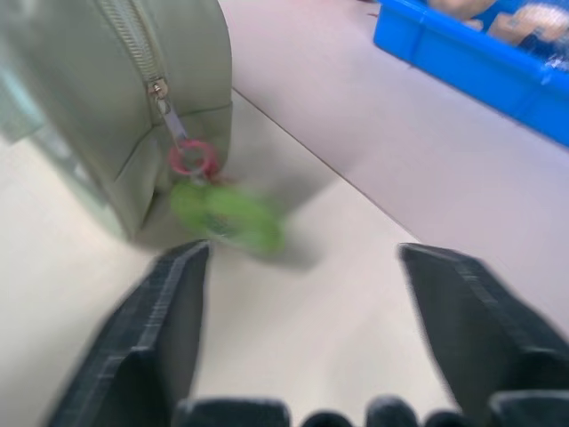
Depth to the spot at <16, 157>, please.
9.9in

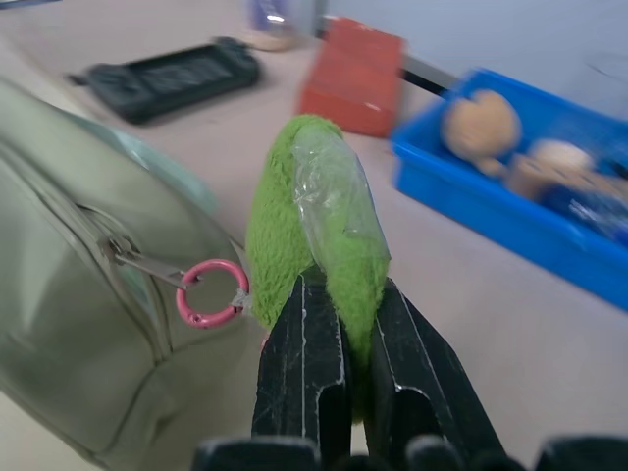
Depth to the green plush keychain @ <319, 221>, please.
3.4in

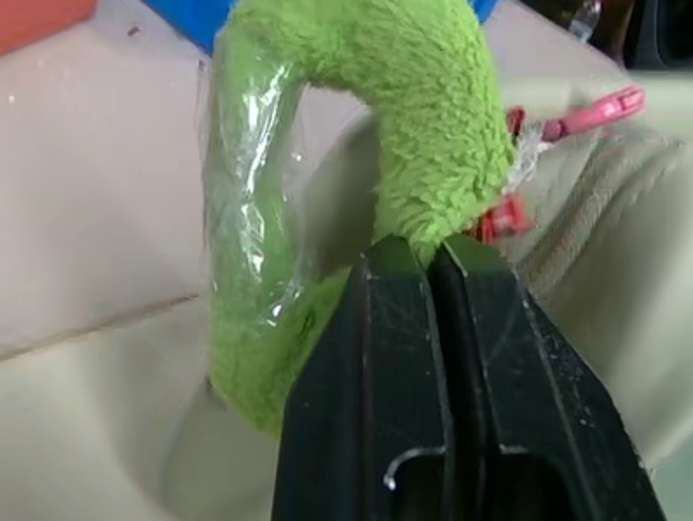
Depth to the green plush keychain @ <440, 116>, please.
3.9in

